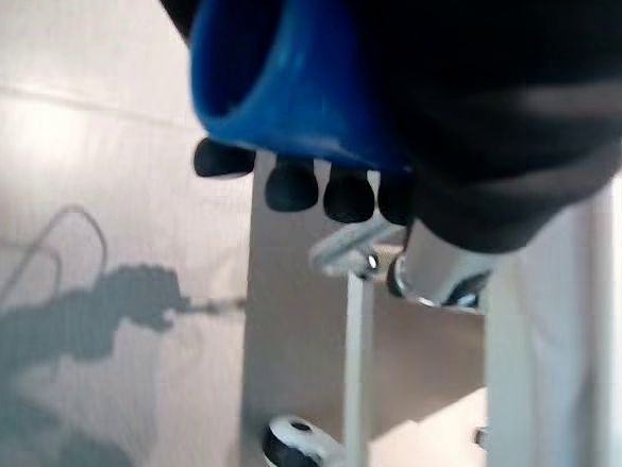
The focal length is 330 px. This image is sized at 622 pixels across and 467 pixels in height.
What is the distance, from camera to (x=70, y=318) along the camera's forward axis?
1.352ft

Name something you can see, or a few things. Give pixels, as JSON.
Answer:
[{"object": "bed caster", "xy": [296, 451]}]

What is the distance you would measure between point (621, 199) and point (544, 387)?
0.09 metres

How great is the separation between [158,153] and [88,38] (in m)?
0.14

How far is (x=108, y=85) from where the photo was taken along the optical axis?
16.81 inches

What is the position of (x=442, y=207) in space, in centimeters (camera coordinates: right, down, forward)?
(2.5, -0.5, 6.1)

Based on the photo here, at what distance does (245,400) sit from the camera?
0.54 metres

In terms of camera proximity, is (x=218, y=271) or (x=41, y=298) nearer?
(x=41, y=298)

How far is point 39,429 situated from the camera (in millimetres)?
391

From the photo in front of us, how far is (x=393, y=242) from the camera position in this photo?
0.928 ft

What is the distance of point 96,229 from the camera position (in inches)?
16.85

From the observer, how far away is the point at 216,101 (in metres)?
0.07

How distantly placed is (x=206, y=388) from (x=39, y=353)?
0.698ft

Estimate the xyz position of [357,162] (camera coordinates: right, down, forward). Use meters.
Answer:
(0.011, -0.017, 0.078)

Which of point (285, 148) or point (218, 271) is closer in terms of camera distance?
point (285, 148)

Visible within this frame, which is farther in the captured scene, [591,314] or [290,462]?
[290,462]

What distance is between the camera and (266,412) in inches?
22.38

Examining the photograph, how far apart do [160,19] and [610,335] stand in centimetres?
56.4
